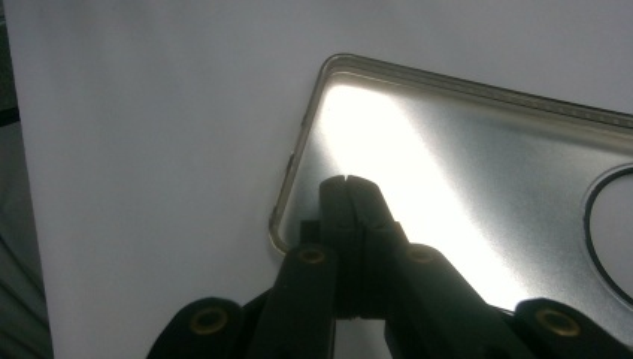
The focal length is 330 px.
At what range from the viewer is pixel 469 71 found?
13.3 cm

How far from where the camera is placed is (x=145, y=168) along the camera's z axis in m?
0.122

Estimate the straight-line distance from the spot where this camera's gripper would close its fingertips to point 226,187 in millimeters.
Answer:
43

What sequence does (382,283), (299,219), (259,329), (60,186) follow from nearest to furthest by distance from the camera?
(259,329) → (382,283) → (299,219) → (60,186)

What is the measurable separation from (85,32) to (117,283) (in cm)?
11.0

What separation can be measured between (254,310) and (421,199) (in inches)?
2.40

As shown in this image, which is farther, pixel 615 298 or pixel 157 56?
pixel 157 56

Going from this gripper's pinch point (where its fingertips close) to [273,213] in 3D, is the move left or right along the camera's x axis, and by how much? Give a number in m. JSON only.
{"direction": "left", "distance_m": 0.023}

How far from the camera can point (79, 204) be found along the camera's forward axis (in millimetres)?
118

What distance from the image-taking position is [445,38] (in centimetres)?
13.8

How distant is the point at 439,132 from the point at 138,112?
12.0 cm

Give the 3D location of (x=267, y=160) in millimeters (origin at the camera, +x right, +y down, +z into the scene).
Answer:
(-18, -8, 122)

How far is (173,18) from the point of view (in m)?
0.142

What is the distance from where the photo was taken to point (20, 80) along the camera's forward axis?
0.134m

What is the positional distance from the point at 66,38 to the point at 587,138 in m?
0.219

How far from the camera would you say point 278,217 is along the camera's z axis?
105mm

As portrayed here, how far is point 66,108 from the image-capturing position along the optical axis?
130mm

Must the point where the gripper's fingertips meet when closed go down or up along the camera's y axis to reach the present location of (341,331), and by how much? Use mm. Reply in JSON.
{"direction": "down", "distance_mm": 32}

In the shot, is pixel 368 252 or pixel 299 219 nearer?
pixel 368 252

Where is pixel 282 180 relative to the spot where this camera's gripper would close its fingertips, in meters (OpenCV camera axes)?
(-0.021, -0.009, 0.004)

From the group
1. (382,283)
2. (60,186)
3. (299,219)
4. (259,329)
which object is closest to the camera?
(259,329)

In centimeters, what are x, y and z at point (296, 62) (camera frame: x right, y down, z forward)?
(-0.8, -5.0, 13.5)

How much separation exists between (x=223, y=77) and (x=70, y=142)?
0.064 metres

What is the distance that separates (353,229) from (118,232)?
87 mm

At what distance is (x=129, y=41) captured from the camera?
13.9cm

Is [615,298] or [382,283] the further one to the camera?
[615,298]

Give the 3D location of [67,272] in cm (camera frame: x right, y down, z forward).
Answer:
(-8.6, 3.2, 11.1)
